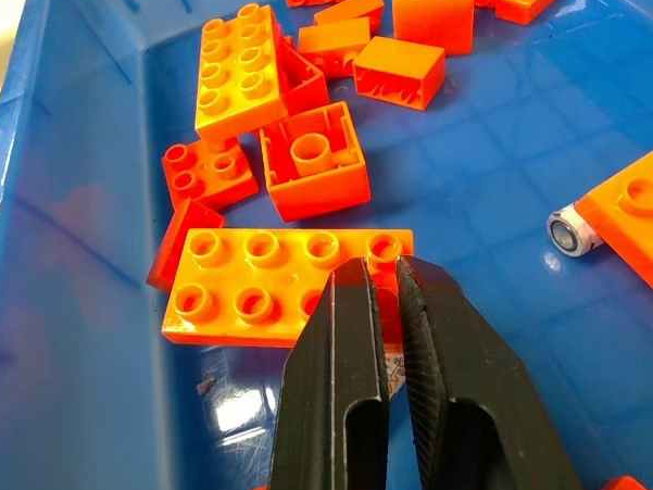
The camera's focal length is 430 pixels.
Question: which is deeper the spot at (514, 226) or the long orange brick at (291, 285)
Answer in a sentence.
Answer: The spot at (514, 226) is farther.

Question: Range to the spot at (189, 338) in m? Roughly is fine. Tell me briefly.
Answer: Around 0.11 metres.

Question: Report the point-to-point distance between the long orange brick at (291, 285) and the spot at (158, 233). Give it in m. Roughly is fine. Answer in a sentence.
Answer: They're about 0.08 metres apart.

Question: How far away does the spot at (346, 71) sit from the point where this was shot in m? Roughly is fine. Answer in a sentence.
Answer: It's 0.18 metres away.

Question: Is the spot at (452, 125) less than 0.34 metres away from where the picture was taken?
Answer: yes

Question: Given the spot at (622, 464) and the spot at (158, 233), return the one farther from the camera. Tell me briefly.
Answer: Looks like the spot at (158, 233).

Question: Is the camera more than 0.22 metres away from the spot at (380, 84)?
Answer: no

